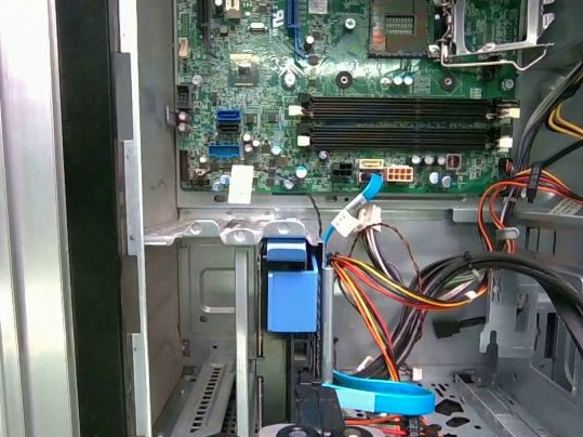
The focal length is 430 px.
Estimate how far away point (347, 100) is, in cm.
30.1
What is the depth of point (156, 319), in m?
0.266
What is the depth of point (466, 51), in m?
0.294
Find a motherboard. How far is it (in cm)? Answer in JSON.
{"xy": [313, 81], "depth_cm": 30.2}
